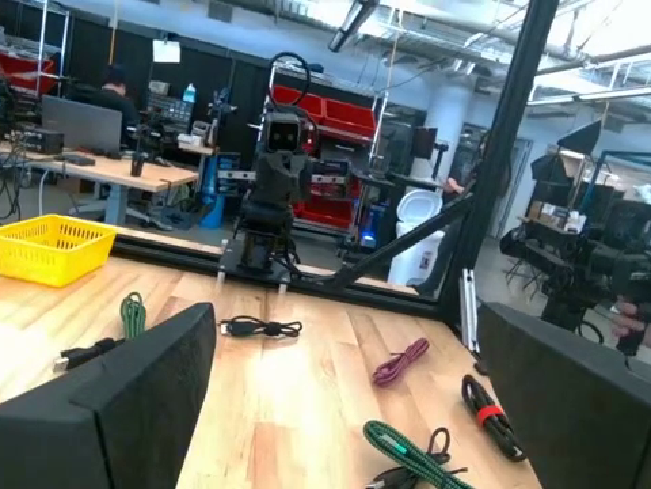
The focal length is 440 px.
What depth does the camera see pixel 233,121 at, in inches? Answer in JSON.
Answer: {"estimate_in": 178}
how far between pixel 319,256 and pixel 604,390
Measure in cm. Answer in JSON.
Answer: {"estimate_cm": 398}
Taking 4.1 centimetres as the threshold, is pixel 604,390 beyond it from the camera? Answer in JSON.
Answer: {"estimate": true}
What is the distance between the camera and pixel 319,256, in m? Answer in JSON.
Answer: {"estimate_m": 4.05}
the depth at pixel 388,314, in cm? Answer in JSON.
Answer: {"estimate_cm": 79}
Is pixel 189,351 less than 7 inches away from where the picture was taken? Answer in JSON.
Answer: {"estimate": true}
